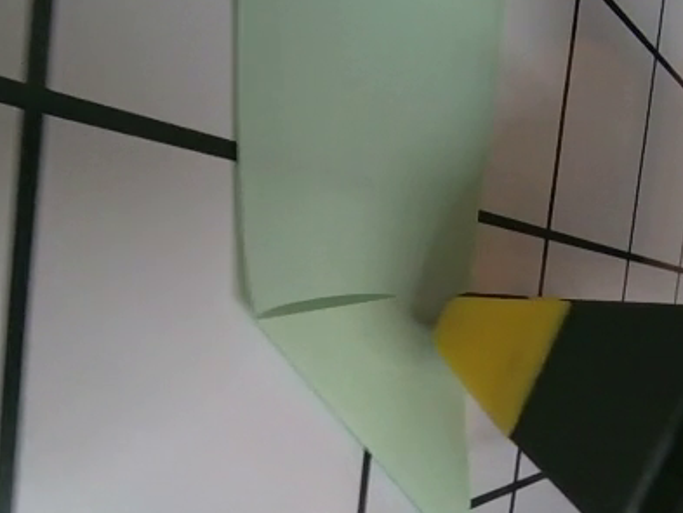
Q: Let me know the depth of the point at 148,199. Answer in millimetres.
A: It's about 131 millimetres away.
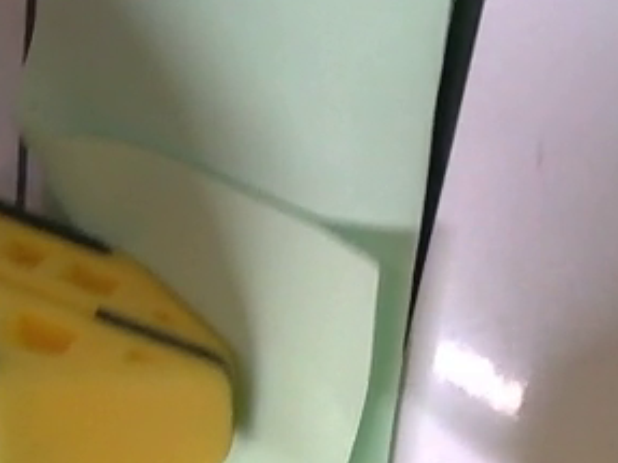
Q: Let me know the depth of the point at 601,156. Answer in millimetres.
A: It's about 89 millimetres away.
